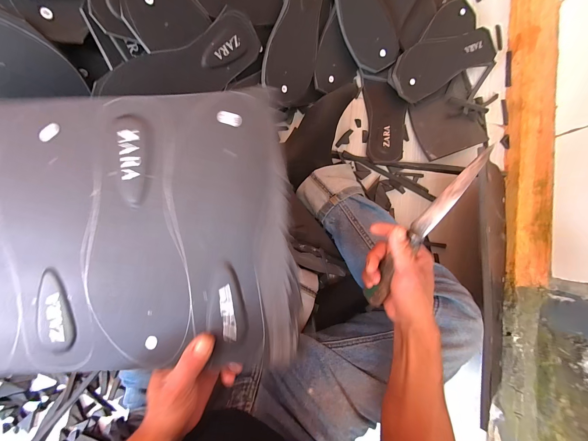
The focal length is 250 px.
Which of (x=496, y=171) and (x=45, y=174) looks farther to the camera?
(x=496, y=171)

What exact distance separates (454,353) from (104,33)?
0.63m

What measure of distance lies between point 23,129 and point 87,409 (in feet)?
1.64

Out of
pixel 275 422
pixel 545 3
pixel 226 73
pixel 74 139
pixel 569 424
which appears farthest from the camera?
pixel 545 3

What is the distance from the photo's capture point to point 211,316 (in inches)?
9.42

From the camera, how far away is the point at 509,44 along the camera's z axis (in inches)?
23.06

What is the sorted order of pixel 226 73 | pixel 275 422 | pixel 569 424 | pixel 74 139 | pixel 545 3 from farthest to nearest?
pixel 545 3 → pixel 569 424 → pixel 226 73 → pixel 275 422 → pixel 74 139

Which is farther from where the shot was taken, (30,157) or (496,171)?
(496,171)

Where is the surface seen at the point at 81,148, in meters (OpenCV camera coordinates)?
(-0.202, -0.068, 0.235)

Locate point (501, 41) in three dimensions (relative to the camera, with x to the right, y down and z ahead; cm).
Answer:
(49.0, -42.3, 58.5)

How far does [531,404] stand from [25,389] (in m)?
0.99

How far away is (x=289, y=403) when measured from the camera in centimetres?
36.3

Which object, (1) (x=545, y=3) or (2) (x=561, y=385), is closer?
(2) (x=561, y=385)

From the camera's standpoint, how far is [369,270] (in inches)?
11.78

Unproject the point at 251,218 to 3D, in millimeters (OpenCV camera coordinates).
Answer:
(-40, -2, 235)

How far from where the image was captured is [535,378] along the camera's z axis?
1.701 ft

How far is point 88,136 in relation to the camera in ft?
0.77

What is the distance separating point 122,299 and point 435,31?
720 millimetres

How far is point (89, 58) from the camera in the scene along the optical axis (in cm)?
35.5

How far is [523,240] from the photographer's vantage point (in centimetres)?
54.0

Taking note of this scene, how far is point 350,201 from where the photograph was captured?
0.45 metres

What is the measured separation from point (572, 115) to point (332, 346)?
0.69 metres

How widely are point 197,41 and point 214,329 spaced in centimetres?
38.2
